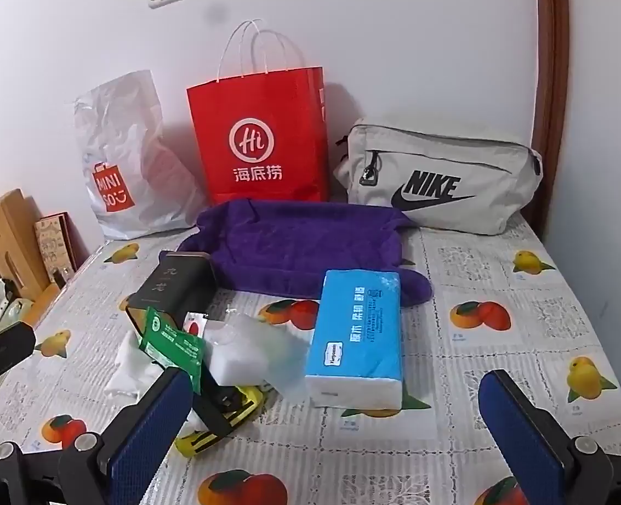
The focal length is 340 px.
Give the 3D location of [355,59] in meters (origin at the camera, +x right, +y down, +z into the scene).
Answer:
(0.084, -0.390, 0.596)

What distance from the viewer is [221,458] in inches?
10.70

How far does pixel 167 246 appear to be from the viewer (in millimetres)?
615

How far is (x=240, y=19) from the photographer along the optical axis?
1.845 feet

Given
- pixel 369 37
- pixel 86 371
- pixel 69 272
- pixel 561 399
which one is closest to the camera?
pixel 561 399

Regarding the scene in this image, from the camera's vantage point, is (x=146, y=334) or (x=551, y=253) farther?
(x=551, y=253)

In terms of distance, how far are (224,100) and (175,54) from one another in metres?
0.23

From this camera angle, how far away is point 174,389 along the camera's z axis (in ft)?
0.30

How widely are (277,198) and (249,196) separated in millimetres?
58

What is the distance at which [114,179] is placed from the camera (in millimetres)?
545

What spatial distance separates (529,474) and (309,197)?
23.31 inches

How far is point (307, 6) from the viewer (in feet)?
1.78

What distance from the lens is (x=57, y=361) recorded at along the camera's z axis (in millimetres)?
384

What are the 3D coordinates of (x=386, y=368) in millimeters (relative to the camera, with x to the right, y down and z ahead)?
(67, 103, 281)

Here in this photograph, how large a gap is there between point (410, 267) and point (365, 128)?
0.894 ft

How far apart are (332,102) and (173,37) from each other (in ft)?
1.27

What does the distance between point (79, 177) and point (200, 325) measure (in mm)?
759

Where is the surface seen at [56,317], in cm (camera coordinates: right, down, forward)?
(-45.4, 10.5, 46.6)

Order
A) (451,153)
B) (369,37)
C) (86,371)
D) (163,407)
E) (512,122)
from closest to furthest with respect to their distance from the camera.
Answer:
(163,407), (86,371), (451,153), (369,37), (512,122)

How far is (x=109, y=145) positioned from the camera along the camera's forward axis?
51.7cm

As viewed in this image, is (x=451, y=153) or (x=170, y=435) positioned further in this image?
(x=451, y=153)

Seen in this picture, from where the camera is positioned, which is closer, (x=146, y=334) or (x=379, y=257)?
(x=146, y=334)

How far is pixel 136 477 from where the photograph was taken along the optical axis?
0.199 ft
